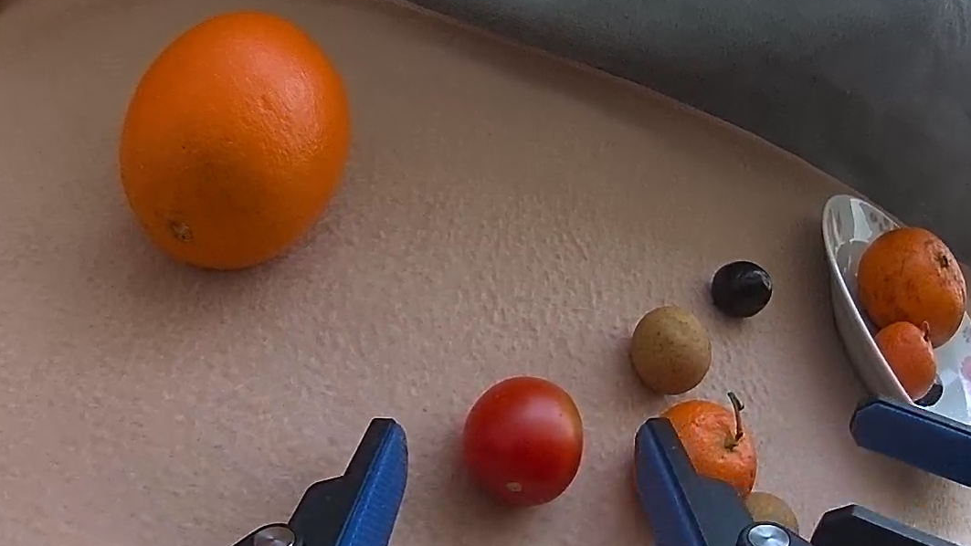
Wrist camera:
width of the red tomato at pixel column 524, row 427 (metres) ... 0.029
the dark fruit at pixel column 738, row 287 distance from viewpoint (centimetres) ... 21.3
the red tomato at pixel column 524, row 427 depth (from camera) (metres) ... 0.128
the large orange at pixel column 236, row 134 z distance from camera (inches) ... 4.3
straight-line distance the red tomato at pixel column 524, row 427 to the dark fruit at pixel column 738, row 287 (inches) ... 4.9
